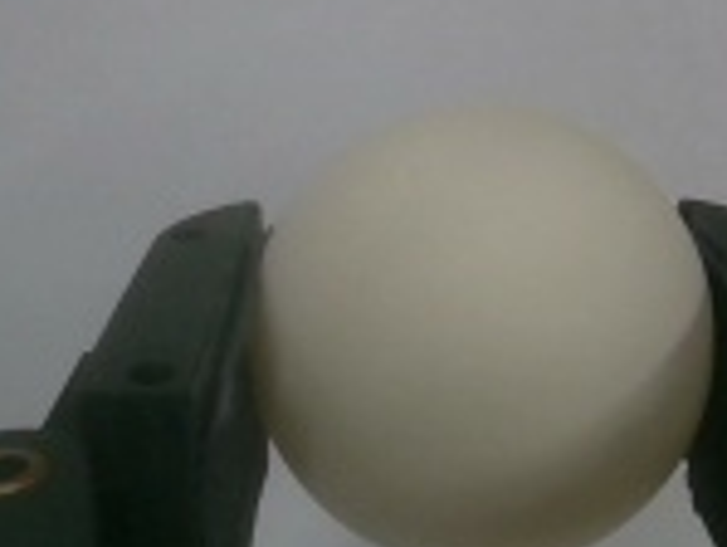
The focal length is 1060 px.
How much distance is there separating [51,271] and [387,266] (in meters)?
0.13

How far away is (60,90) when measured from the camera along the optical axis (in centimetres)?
21.0

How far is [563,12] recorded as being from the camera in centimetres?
24.8

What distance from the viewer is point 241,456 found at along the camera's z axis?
0.09 metres

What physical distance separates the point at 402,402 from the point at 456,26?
180 mm

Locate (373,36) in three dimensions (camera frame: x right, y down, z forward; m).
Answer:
(0.002, -0.052, 0.233)

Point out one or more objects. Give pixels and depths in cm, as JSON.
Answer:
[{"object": "cream-white ball", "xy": [485, 339], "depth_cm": 6.9}]

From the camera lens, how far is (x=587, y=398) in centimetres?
7.0

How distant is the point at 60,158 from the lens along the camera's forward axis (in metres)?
0.20

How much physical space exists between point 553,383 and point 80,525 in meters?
0.03

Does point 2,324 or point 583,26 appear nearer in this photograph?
point 2,324

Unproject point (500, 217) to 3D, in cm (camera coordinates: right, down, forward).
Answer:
(0.9, -0.4, 7.1)

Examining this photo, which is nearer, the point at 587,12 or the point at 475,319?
the point at 475,319

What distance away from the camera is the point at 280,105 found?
219 mm

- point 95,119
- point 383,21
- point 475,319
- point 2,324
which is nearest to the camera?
point 475,319

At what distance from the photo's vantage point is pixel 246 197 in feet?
0.68

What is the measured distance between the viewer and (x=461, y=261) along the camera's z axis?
0.07 m
